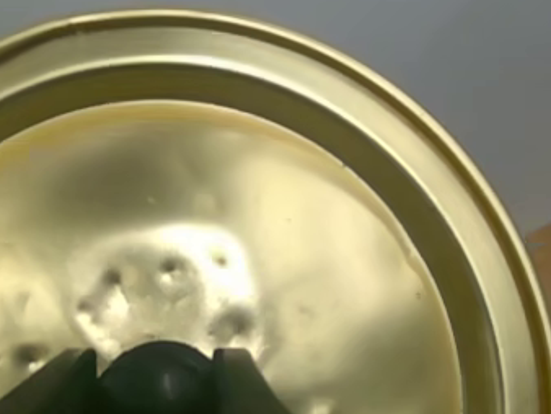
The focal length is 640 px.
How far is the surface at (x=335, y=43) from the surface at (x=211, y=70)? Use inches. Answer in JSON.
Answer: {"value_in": 9}
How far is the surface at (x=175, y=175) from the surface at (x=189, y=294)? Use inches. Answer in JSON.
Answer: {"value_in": 1}
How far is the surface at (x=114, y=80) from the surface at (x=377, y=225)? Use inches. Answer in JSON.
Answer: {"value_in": 3}
